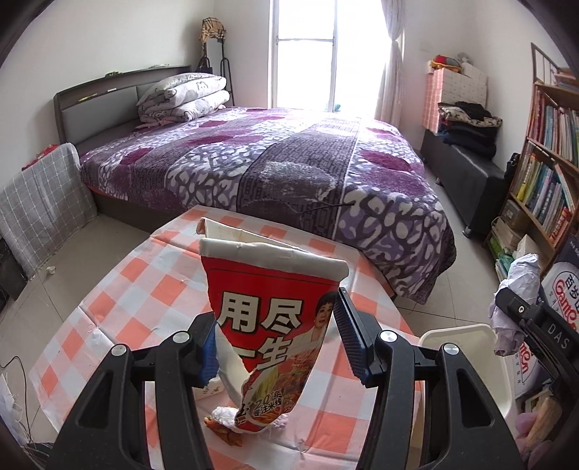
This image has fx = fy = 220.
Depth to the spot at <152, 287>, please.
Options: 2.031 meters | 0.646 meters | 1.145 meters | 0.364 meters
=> 0.364 meters
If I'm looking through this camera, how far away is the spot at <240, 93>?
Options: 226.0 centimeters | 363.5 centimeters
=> 226.0 centimeters
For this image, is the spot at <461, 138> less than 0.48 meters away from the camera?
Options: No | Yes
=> No
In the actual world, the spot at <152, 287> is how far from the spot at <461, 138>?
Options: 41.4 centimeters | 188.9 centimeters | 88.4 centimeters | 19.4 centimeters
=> 188.9 centimeters
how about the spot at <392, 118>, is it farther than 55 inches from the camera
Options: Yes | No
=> Yes
